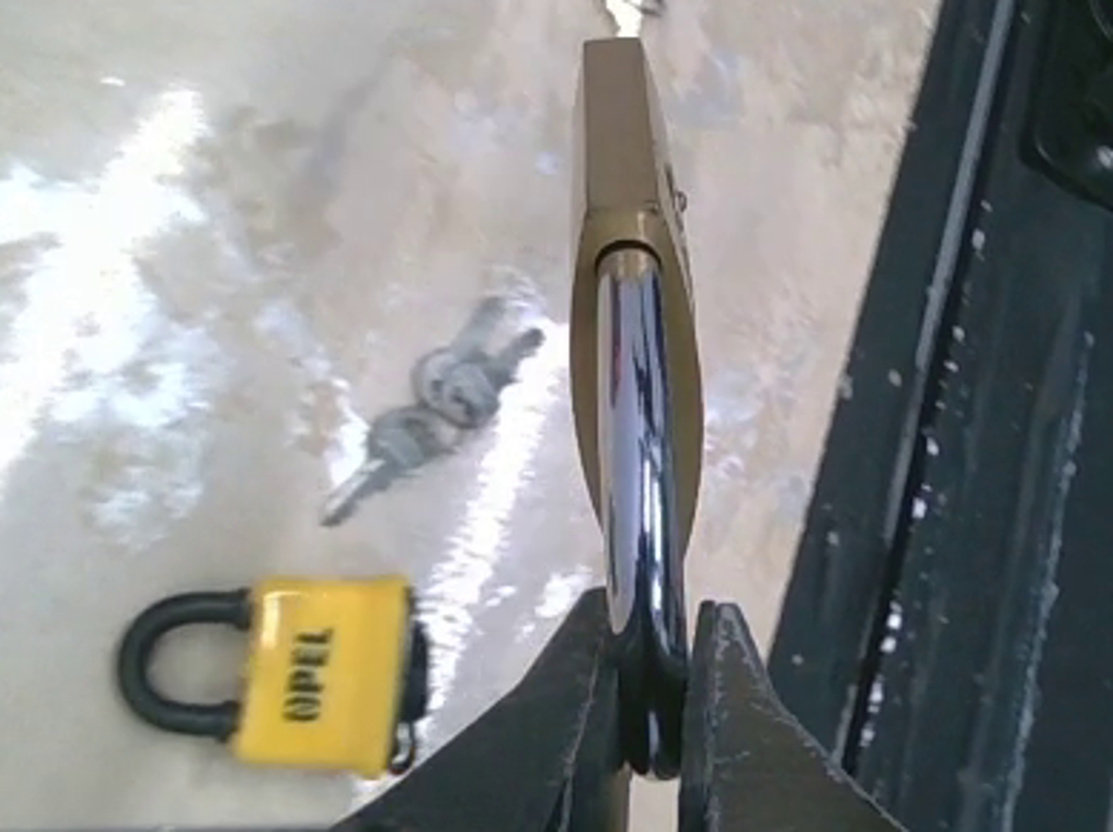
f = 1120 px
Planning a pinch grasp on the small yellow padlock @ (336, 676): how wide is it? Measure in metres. 0.042m
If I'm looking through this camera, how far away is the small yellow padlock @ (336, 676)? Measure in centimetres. 26.0cm
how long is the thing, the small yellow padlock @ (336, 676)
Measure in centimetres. 6.9cm
